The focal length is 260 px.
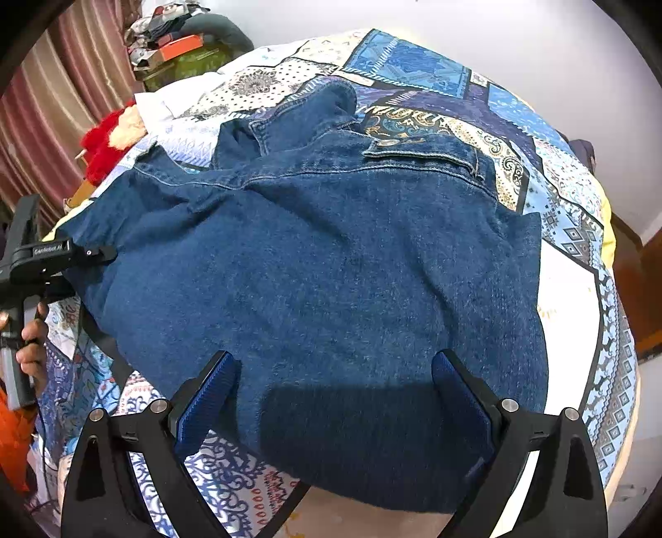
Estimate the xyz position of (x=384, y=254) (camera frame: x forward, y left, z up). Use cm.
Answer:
(14.0, -2.9, 1.4)

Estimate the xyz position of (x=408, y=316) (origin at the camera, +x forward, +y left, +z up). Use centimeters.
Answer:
(12.3, -3.8, -1.9)

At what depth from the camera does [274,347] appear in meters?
0.131

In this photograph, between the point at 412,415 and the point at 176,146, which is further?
the point at 176,146

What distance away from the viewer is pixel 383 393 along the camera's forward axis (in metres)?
0.107

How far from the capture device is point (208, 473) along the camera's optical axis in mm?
106

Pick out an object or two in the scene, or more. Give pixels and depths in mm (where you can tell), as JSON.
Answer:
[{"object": "dark blue denim jacket", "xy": [331, 269], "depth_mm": 147}, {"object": "patterned patchwork bedspread", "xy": [579, 289]}]

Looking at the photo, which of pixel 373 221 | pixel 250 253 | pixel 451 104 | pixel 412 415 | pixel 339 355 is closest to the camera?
pixel 412 415

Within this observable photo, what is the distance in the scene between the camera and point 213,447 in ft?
0.381

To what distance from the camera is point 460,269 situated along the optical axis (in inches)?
4.79

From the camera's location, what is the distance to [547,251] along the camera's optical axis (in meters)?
0.148

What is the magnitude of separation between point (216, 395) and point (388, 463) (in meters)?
0.079

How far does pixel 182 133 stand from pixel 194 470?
17.67 inches

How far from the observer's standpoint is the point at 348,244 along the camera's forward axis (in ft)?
0.487

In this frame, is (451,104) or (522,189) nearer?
(522,189)

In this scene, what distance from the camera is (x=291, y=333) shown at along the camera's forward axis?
0.134 meters

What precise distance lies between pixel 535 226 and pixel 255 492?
0.241m

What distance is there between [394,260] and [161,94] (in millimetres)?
676
